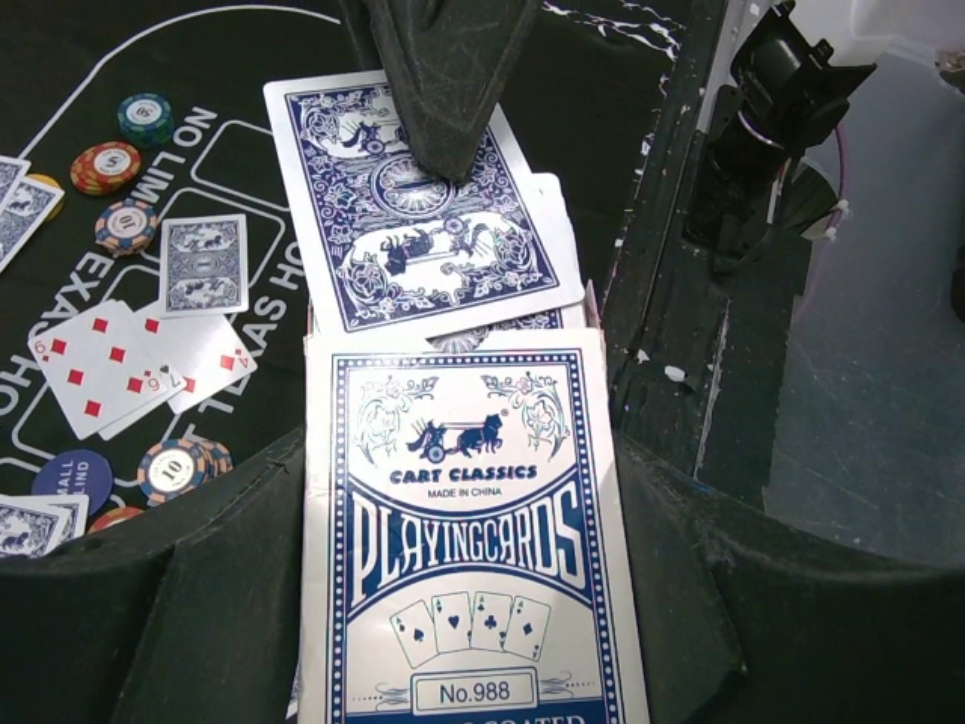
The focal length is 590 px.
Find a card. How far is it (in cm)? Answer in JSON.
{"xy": [205, 248], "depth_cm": 45.4}
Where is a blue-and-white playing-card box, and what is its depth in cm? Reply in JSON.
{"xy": [460, 489], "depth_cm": 11.8}
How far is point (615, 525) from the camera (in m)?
0.12
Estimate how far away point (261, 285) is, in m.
0.45
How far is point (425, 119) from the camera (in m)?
0.14
